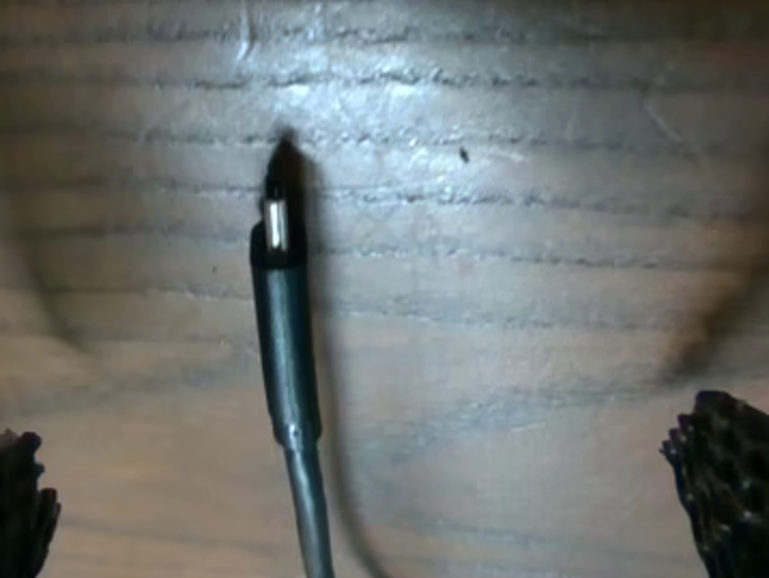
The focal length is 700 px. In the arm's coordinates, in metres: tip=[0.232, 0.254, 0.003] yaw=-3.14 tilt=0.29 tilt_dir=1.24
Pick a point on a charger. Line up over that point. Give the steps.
Charger: at (286, 353)
Where the gripper would land: (342, 381)
Error right in the image ≈ -0.006 m
Error up in the image ≈ 0.023 m
Image right, in the arm's axes = (cos(yaw), sin(yaw)) = (cos(-3.14), sin(-3.14)) = (-1.000, -0.002)
Image up, in the arm's axes = (-sin(yaw), cos(yaw)) = (0.002, -1.000)
Move = error right · image right + error up · image up = -0.006 · (-1.000, -0.002) + 0.023 · (0.002, -1.000) = (0.006, -0.023) m
Target = tip + move = (0.232, 0.254) + (0.006, -0.023) = (0.238, 0.231) m
Length of the move = √(0.006² + (-0.023)²) = 0.024 m
Lined up to begin with (within 0.02 m)? 0.024 ≥ 0.02, so no
